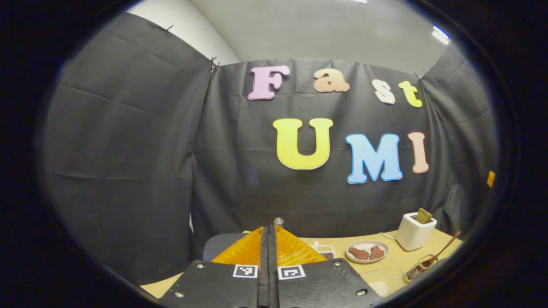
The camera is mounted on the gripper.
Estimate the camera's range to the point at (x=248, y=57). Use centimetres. 263.0 centimetres
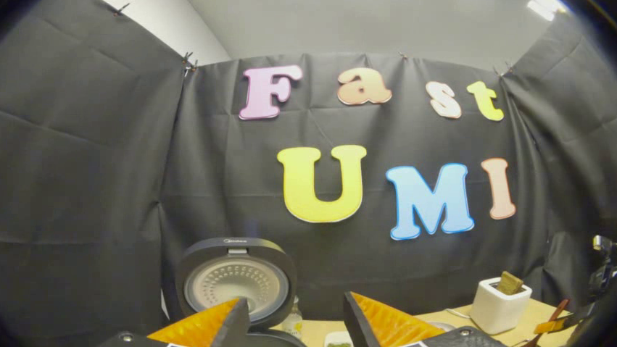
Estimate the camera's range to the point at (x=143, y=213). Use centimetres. 78.4 centimetres
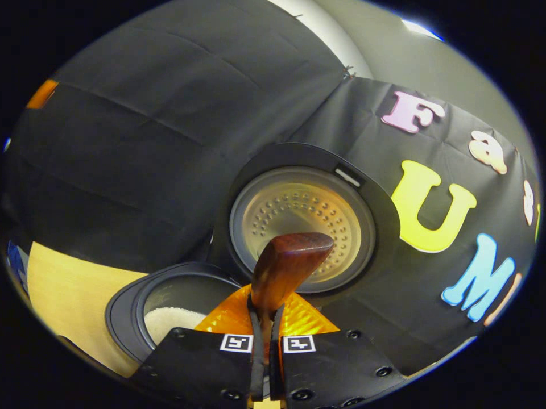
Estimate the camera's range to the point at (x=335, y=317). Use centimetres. 51.1 centimetres
